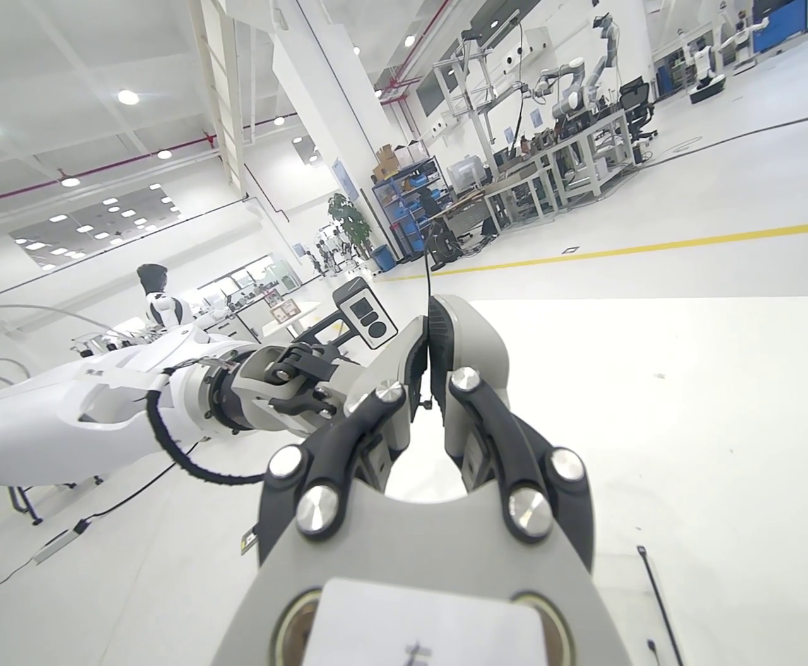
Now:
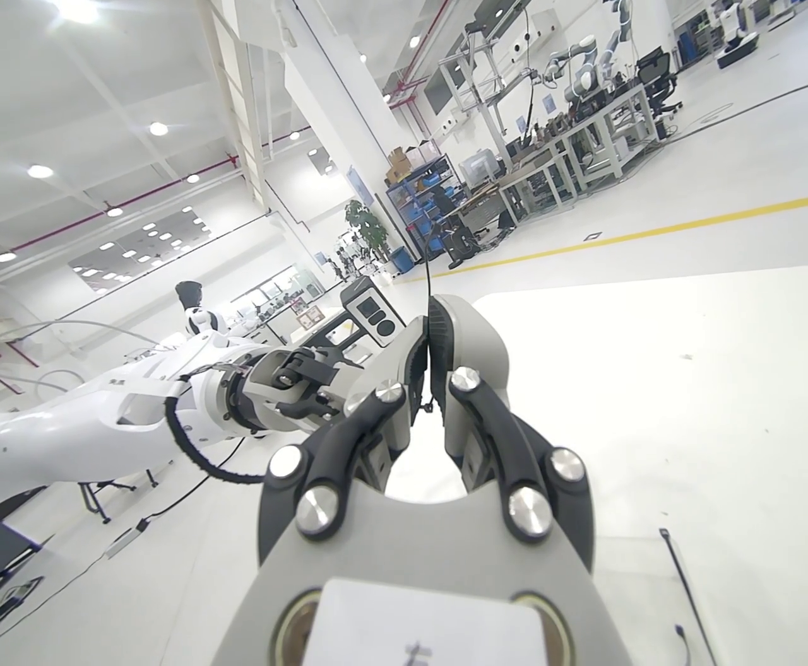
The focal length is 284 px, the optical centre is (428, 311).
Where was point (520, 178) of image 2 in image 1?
[505, 187]
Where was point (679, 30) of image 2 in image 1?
[658, 63]
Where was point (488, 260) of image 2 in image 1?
[470, 265]
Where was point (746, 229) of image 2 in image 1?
[707, 254]
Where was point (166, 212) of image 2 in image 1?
[130, 188]
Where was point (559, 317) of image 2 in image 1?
[541, 329]
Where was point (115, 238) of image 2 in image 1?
[69, 211]
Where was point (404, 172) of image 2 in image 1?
[392, 170]
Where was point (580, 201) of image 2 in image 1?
[560, 215]
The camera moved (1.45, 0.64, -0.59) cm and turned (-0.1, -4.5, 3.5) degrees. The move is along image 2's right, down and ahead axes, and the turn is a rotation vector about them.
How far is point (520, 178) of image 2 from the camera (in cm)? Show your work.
In image 1: (505, 187)
Lens distortion: small
Corrected for the turn = (505, 187) rotated by (0.1, 4.5, -3.5) degrees = (522, 178)
Shift in x = 522 - 520 = 2 px, too small to triangulate
Depth by eye: about 380.0 cm
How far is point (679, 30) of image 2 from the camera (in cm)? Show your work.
In image 1: (658, 63)
Lens distortion: small
Corrected for the turn = (658, 63) rotated by (0.1, 4.5, -3.5) degrees = (681, 30)
Shift in x = 681 - 679 = 2 px, too small to triangulate
Depth by eye: about 420.7 cm
